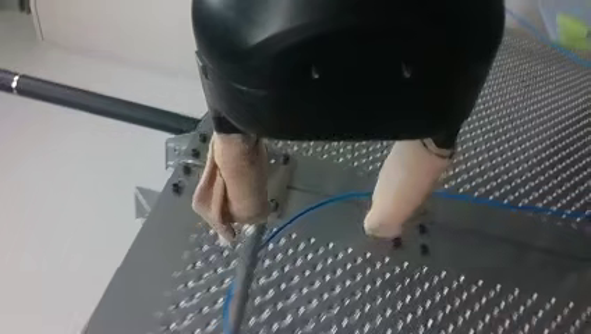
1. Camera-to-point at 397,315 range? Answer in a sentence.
Along the camera's viewing axis, the point at 397,315 is 0.391 m out.
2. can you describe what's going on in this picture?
a black gripper with two pale, covered fingers is hanging over a grey metal surface with a pattern of small holes or bumps. a thin blue line runs across the surface, and a dark bar sticks out to the left over a pale floor. the picture is a bit blurry.
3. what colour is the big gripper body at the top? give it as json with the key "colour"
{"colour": "black"}
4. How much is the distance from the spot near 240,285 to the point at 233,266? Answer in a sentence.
The spot near 240,285 and the point at 233,266 are 0.138 m apart.
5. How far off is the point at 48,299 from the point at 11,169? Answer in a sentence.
The direct distance between the point at 11,169 and the point at 48,299 works out to 0.506 m.
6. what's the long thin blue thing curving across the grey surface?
a blue cable or hose
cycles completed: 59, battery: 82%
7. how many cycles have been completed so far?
59 cycles
